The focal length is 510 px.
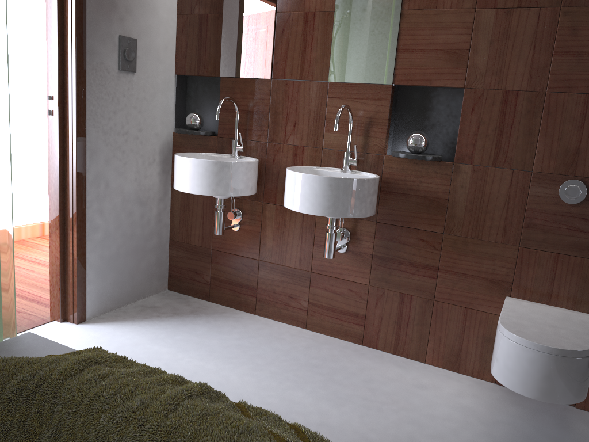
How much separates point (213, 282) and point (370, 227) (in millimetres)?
1023

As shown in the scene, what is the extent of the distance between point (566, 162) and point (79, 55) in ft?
6.98

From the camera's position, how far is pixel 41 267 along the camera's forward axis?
3322 millimetres

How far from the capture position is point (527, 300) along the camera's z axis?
2163 mm

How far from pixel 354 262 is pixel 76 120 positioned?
4.80 ft

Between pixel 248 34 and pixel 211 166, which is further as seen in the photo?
pixel 248 34

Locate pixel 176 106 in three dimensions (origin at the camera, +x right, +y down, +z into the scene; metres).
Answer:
(-0.67, -0.65, 2.92)

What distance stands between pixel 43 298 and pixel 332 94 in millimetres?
1910

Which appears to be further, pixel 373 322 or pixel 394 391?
pixel 373 322

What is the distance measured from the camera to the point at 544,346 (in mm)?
1649

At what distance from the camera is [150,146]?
9.14ft

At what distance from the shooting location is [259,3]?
255 cm

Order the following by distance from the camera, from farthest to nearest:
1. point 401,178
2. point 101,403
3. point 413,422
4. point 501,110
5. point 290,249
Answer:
point 290,249 → point 401,178 → point 501,110 → point 413,422 → point 101,403

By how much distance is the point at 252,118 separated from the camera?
8.75 feet

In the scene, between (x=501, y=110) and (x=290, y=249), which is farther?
(x=290, y=249)

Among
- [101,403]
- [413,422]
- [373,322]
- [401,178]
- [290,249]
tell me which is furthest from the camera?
[290,249]

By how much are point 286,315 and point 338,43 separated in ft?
4.62

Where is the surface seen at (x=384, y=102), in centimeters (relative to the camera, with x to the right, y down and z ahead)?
(41, -54, 233)

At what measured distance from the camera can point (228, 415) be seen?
1.01 metres

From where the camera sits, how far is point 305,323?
8.84ft

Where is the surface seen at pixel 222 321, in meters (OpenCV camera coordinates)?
(-0.38, 0.53, 2.71)

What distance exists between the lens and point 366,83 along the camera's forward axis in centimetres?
236

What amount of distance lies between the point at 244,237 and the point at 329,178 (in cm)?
87
